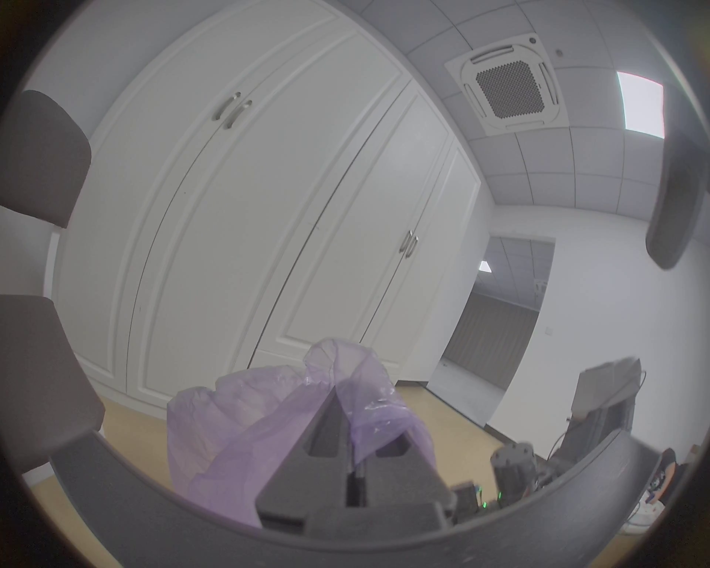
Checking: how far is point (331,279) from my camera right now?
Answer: Approximately 66.3 cm
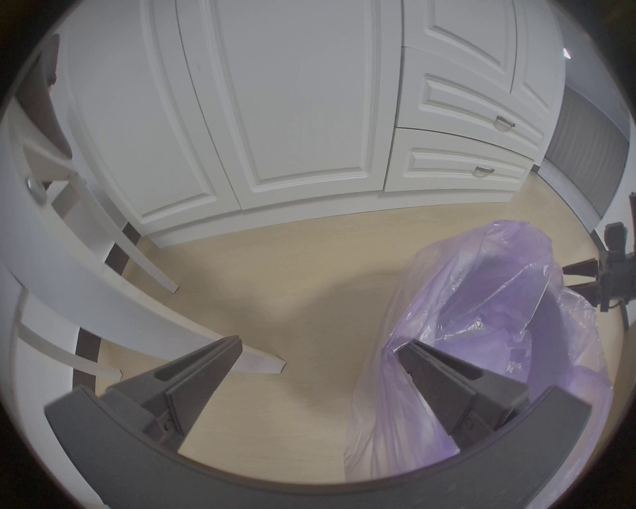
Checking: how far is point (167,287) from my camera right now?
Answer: Approximately 37.1 cm
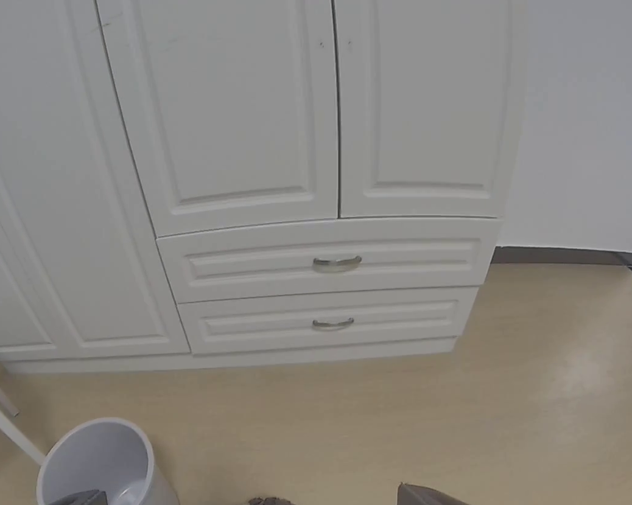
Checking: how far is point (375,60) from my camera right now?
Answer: Approximately 56.5 cm
